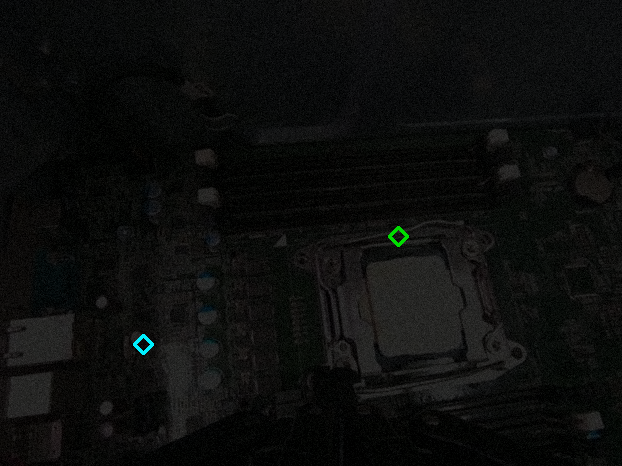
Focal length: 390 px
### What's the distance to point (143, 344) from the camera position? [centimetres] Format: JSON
{"result_cm": 16.3}

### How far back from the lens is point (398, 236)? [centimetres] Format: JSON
{"result_cm": 19.1}

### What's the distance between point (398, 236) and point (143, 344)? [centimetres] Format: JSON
{"result_cm": 12.7}

